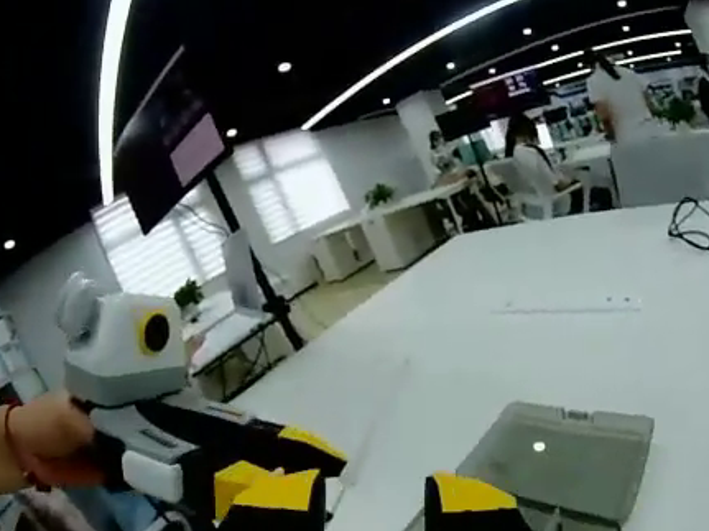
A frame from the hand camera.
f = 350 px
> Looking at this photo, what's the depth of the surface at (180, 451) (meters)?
0.12
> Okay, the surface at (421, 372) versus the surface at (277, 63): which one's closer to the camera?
surface at (421, 372)
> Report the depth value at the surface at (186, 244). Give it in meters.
4.76
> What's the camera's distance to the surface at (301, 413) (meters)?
0.55
